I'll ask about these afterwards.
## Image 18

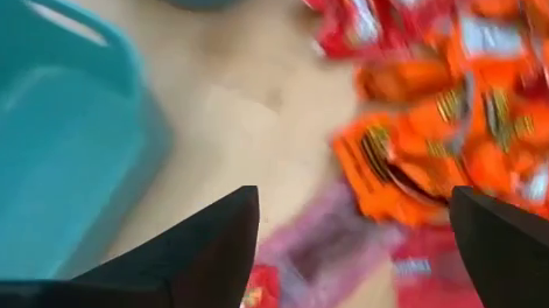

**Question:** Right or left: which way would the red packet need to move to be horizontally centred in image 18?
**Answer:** left

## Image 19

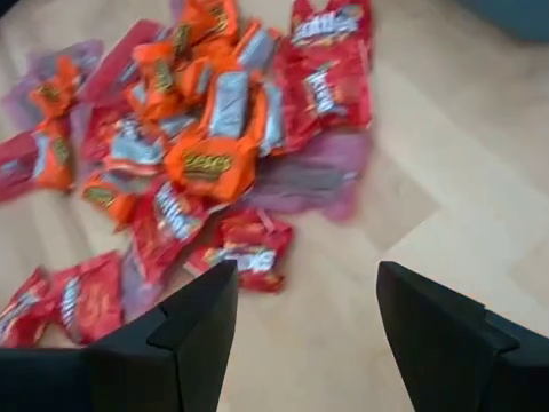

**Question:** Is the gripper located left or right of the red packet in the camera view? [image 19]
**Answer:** right

